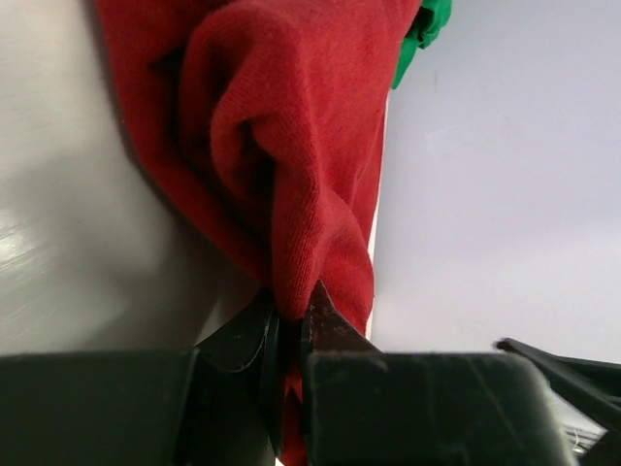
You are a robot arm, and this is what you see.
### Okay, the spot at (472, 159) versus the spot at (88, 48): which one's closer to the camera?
the spot at (88, 48)

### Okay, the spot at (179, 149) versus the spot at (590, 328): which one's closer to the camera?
the spot at (179, 149)

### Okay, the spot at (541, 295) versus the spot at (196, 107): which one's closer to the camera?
the spot at (196, 107)

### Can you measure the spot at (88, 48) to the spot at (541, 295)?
approx. 0.868 metres

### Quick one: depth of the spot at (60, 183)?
approx. 0.072 metres

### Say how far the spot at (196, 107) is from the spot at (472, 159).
approx. 0.678 metres

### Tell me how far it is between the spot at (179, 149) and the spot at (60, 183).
approx. 0.032 metres

